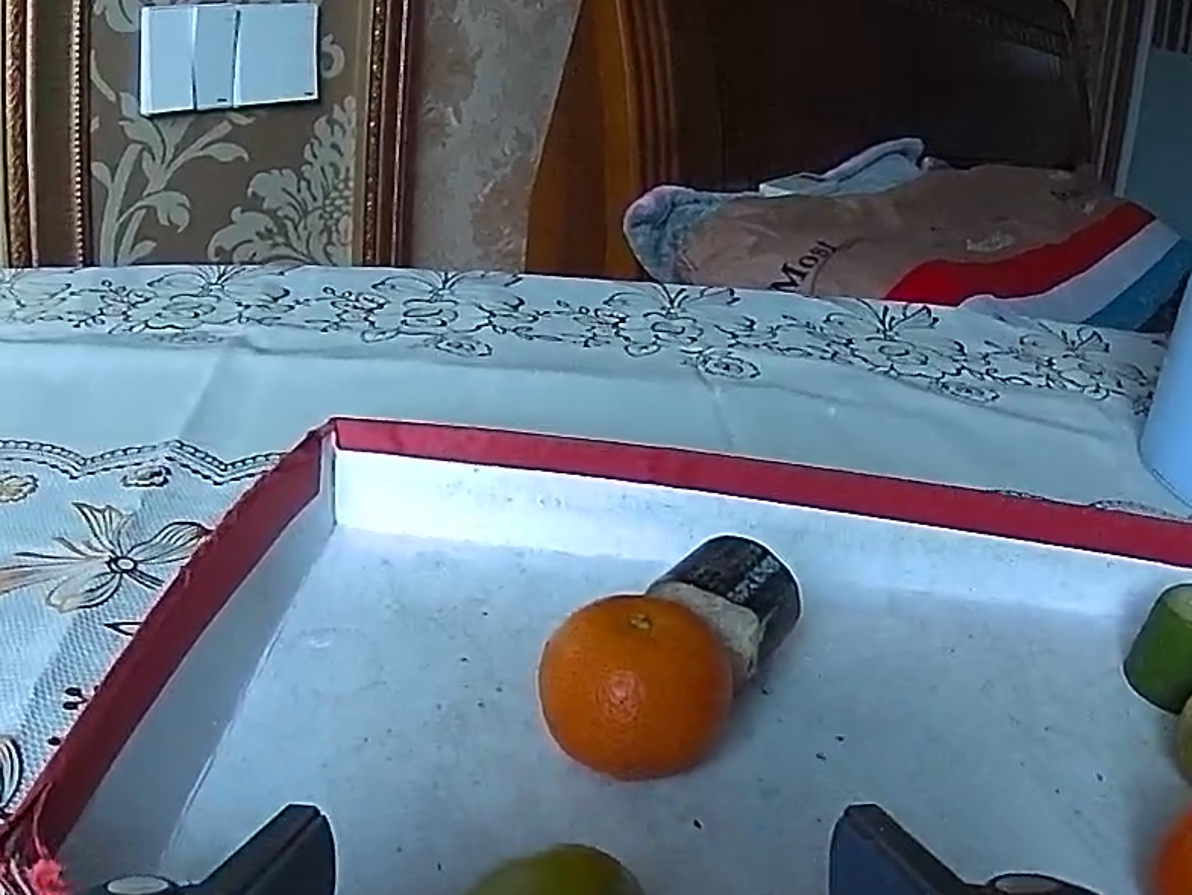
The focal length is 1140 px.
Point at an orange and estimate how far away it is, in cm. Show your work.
Position in the image: (634, 678)
Edge pixels: (539, 687), (733, 687)
Span in pixels = 733 − 539 = 194 px
True span ≈ 4.3 cm
Depth = focal length × true span ÷ span in pixels = 1140 × 4.3 ÷ 194 = 25.3 cm
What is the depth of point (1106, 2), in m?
2.584
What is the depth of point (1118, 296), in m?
1.473
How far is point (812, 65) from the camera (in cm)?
143.9
